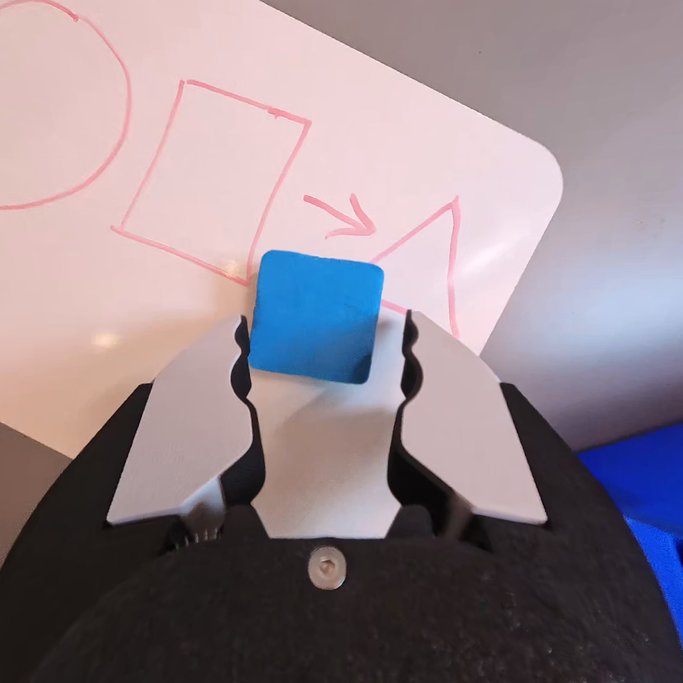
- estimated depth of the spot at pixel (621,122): 16.0 cm
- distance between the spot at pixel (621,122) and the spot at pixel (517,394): 16.2 cm
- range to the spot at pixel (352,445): 16.0 cm
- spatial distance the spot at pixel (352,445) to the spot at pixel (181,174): 15.4 cm
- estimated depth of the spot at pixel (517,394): 8.9 cm
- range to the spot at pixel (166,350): 15.6 cm
